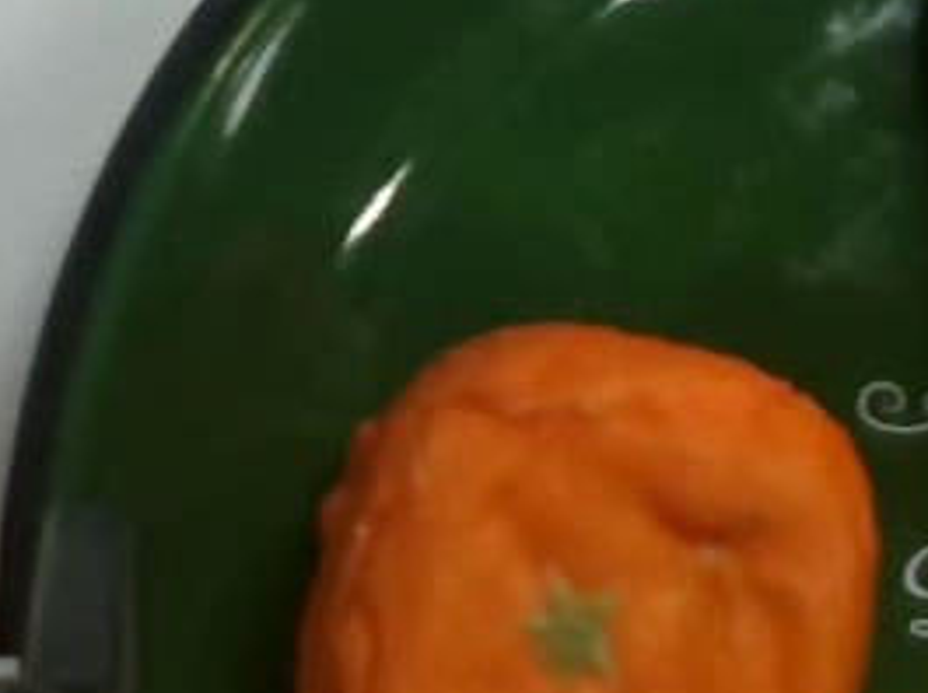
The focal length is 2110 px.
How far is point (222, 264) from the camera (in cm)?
23.2
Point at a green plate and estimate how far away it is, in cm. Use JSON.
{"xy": [562, 54], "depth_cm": 24.8}
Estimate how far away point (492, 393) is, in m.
0.204
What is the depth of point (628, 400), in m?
0.199
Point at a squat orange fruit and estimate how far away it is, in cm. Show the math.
Location: (593, 607)
Endpoints: (320, 570), (866, 661)
Size in pixels = √((866 − 320)² + (661 − 570)²) = 554 px
Physical size ≈ 5.2 cm
Distance = focal length × physical size ÷ size in pixels = 2110 × 5.2 ÷ 554 = 19.8 cm
